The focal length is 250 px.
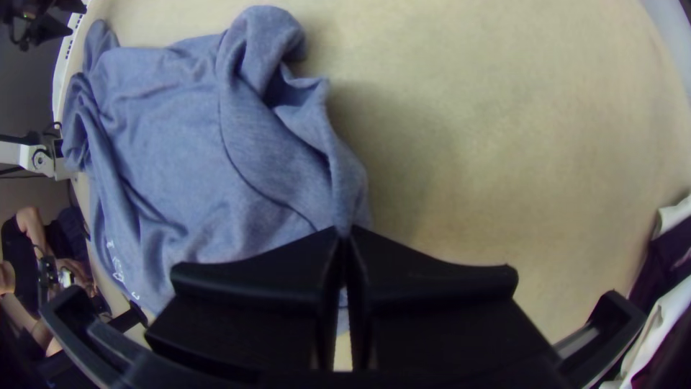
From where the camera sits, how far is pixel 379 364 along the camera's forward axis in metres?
0.028

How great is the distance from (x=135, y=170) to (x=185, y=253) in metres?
0.101

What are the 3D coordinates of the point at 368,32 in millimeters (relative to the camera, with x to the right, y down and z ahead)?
(12, -73, 123)

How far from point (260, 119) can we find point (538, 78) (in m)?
0.159

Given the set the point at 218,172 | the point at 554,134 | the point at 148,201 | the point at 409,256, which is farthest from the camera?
the point at 148,201

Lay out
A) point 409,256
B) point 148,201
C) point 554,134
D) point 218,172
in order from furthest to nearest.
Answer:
point 148,201
point 218,172
point 554,134
point 409,256

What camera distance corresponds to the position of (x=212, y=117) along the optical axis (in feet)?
0.477

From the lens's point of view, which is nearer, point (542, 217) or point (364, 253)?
point (364, 253)

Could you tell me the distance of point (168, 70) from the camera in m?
0.142

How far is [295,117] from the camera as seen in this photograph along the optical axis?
12.1 cm

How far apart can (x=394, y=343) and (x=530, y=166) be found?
126 millimetres

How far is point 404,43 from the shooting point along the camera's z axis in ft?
0.391

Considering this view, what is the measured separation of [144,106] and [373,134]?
0.642 ft

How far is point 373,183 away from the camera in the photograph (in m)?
0.132

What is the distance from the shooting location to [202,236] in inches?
5.98

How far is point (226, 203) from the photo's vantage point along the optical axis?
147mm

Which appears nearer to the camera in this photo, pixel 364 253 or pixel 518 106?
pixel 364 253

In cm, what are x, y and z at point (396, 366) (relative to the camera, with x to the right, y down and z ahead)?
(0.8, 3.0, 2.7)

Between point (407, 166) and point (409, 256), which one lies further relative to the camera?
point (407, 166)

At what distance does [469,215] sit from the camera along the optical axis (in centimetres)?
12.2

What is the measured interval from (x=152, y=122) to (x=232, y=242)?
123 mm

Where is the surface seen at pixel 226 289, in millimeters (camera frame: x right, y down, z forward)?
(-22, 23, 38)

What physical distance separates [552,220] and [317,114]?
0.492 feet
